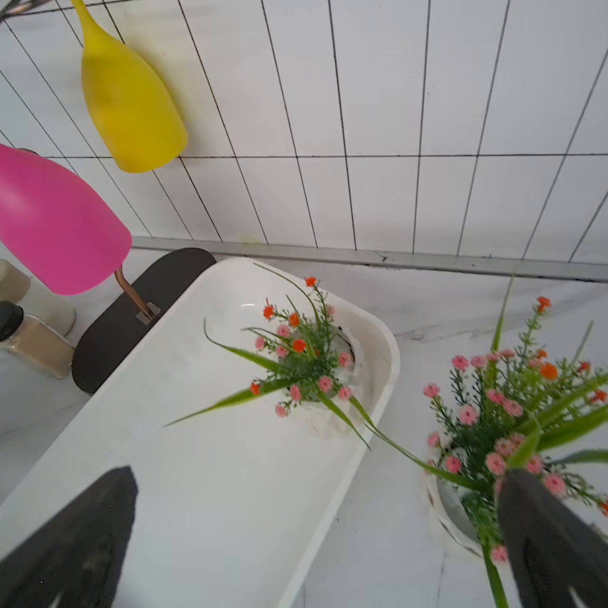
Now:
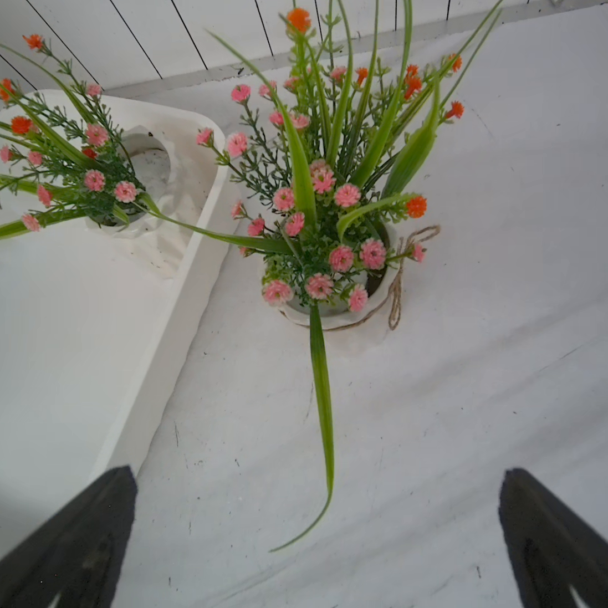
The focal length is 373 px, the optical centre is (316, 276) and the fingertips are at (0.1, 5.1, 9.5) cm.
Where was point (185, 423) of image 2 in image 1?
[316, 588]
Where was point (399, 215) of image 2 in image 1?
[589, 507]
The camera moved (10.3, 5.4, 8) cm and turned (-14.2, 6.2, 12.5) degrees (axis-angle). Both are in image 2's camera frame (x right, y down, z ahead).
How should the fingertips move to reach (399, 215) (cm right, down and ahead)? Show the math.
Same point in image 1: (589, 507)
Lens distortion: small
With the camera's turn undone = (589, 507) rotated by (14.2, -6.2, -12.5) degrees = (538, 336)
Shift in x = 538 − 399 = 139 px
Pixels from centre = 538 − 316 = 222 px
Depth = (focal length × move right − pixels from centre × move ahead) / shift = (373 × 10.3 − 222 × 8) / 139 = (3841.9 − 1776) / 139 = 2065.9 / 139 = 14.9 cm
Right of the camera ≈ 3.3 cm
Down from the camera ≈ -2.2 cm
Offset = (right, down, depth) − fingertips = (3.3, -2.2, 14.9) − (0.1, 5.1, 9.5) = (3.2, -7.3, 5.4) cm
If I closed now, would that point be between the fingertips? no
